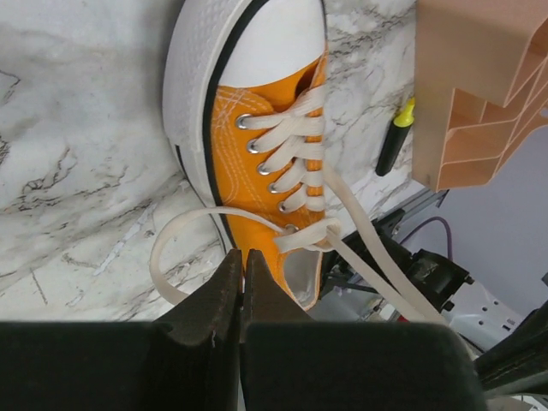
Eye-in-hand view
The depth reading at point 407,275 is 51 centimetres.
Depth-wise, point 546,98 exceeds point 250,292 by 38 centimetres.
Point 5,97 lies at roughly 13 centimetres from the camera.
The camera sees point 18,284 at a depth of 18 centimetres.
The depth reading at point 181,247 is 26 centimetres.
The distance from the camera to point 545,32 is 31 centimetres.
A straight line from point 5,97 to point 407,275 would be 49 centimetres long.
